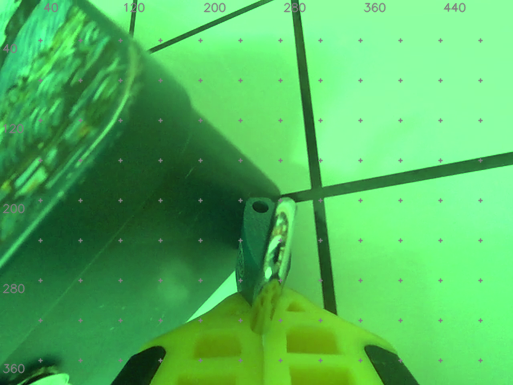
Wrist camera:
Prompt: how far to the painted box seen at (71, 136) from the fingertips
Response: 0.07 meters

